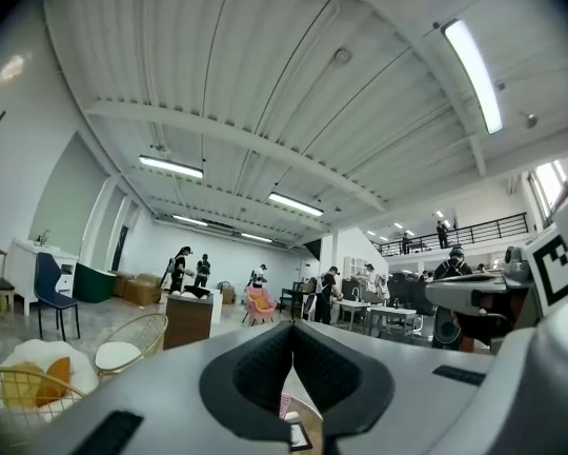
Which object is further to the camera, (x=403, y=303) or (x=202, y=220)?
(x=202, y=220)

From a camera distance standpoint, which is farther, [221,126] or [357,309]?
[357,309]

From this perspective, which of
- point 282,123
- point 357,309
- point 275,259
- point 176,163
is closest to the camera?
point 282,123

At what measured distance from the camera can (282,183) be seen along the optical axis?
9.112 ft

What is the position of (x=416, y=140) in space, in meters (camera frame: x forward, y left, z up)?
(1.404, -1.489, 1.029)

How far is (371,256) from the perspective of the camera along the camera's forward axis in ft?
16.01

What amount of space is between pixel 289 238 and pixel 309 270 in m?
1.46

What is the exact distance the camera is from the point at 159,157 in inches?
89.67

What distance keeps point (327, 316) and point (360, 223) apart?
2061mm

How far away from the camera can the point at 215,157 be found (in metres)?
2.32

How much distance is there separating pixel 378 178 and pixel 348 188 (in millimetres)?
480

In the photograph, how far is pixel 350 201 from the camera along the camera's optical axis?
2926 mm

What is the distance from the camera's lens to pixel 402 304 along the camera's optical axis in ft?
7.32

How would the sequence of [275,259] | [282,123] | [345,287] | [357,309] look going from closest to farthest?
[282,123], [357,309], [345,287], [275,259]

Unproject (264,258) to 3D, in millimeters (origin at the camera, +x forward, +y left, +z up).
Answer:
(5429, 683, -1080)

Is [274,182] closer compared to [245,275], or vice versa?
[274,182]

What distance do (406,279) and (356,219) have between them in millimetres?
1601

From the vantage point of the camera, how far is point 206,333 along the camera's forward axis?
50.24 inches

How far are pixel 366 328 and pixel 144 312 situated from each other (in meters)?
4.42

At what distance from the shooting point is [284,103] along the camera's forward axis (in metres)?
1.42

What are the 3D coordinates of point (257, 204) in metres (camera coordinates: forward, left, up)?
(3.535, 0.600, 0.512)

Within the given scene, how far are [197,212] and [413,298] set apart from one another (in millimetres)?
5530

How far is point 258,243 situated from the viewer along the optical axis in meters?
5.43
